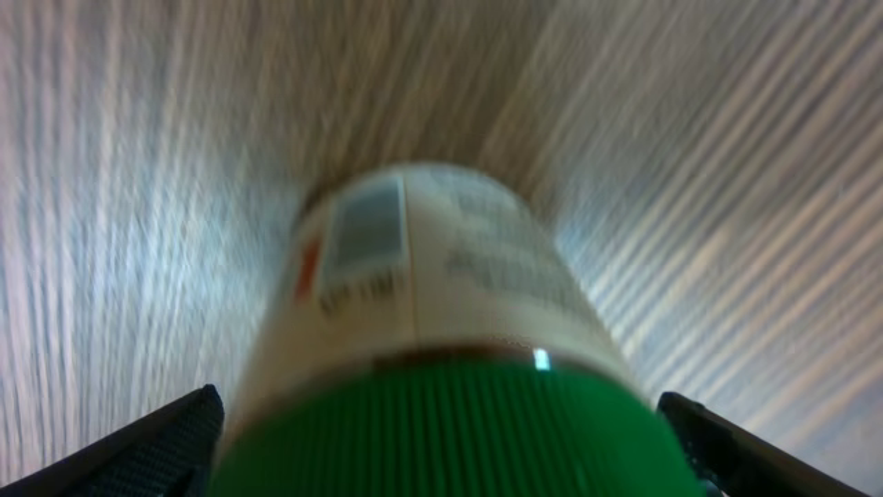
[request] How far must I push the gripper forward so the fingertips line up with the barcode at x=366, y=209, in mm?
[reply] 10mm.
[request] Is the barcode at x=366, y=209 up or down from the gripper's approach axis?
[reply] Up.
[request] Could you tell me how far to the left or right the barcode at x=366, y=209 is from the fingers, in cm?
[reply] 1.4cm to the left.
